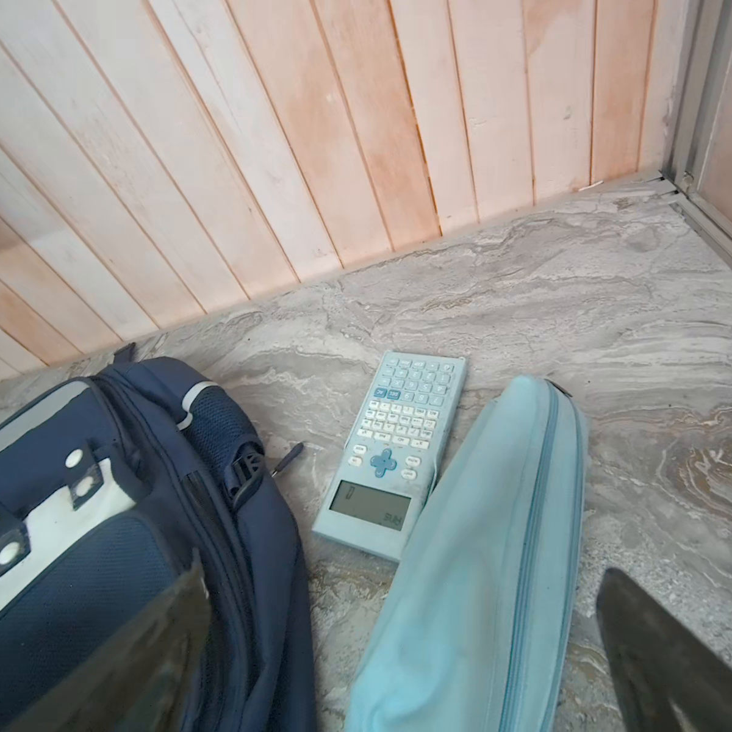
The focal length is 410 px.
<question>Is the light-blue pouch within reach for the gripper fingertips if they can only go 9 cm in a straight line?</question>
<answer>nope</answer>
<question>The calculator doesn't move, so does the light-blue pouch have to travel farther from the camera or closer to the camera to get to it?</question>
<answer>farther</answer>
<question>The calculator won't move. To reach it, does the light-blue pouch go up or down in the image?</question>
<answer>up</answer>
